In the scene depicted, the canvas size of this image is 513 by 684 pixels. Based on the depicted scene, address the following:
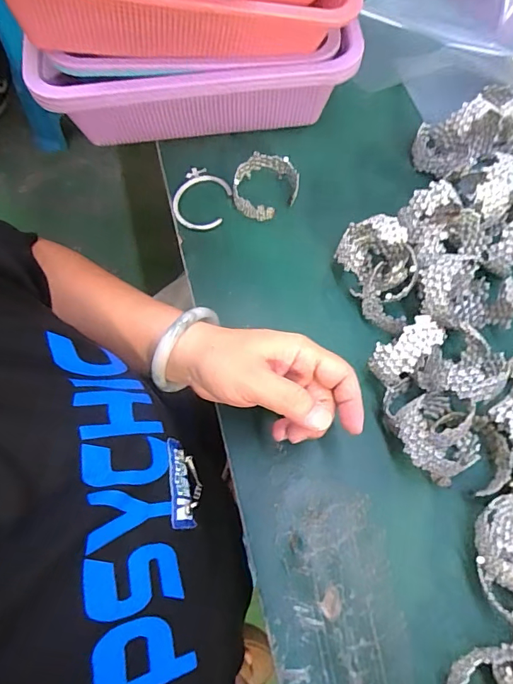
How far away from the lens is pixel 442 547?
13.08 inches

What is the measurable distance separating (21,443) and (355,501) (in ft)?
0.795

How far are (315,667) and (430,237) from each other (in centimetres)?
32.9

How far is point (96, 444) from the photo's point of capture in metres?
0.235

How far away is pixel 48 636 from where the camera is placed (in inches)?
7.07

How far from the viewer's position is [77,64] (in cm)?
38.9

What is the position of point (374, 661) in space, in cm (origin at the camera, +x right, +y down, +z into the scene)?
(8.0, 21.7, 30.4)

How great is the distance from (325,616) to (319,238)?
0.318 metres

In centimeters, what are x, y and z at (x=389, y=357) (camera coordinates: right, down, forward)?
(9.9, 1.2, 33.5)

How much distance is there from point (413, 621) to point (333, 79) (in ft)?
1.445

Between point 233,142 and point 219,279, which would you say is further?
point 233,142

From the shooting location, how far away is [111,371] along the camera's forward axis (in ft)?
0.887

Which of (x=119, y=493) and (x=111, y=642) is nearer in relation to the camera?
(x=111, y=642)

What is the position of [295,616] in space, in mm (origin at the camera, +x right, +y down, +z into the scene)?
(27, 194, 315)

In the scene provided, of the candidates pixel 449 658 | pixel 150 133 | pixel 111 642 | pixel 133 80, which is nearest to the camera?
pixel 111 642

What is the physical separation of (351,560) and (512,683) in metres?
0.112

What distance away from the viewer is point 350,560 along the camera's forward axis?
0.329 metres

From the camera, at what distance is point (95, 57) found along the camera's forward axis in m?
0.388

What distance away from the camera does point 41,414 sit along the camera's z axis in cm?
21.9

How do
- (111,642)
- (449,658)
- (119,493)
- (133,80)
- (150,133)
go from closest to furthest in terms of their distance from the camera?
(111,642) → (119,493) → (449,658) → (133,80) → (150,133)

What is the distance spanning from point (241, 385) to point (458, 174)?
287 mm

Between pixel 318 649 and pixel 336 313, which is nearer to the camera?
pixel 318 649

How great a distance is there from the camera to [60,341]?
24.9 centimetres
